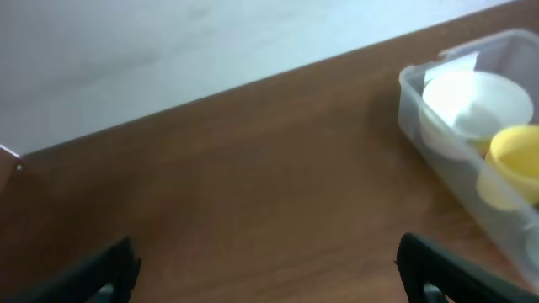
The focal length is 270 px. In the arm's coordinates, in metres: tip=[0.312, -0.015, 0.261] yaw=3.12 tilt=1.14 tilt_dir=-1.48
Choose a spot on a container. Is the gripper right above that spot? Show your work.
Container: at (413, 109)
Going straight down, the gripper lands: below the picture
Error right in the picture ≈ 0.149 m
Error up in the picture ≈ 0.240 m
Picture right, in the arm's axes = (cos(yaw), sin(yaw)) = (cos(3.12), sin(3.12)) = (-1.000, 0.022)
Picture up, in the arm's axes = (-sin(yaw), cos(yaw)) = (-0.022, -1.000)
Move = error right × picture right + error up × picture up = 0.149 × (-1.000, 0.022) + 0.240 × (-0.022, -1.000) = (-0.154, -0.237) m
Goal = tip + move = (0.312, -0.015) + (-0.154, -0.237) = (0.158, -0.252) m
Length of the move = √((-0.154)² + (-0.237)²) = 0.283 m
Lined up (within 0.02 m)? 0.283 ≥ 0.02, so no
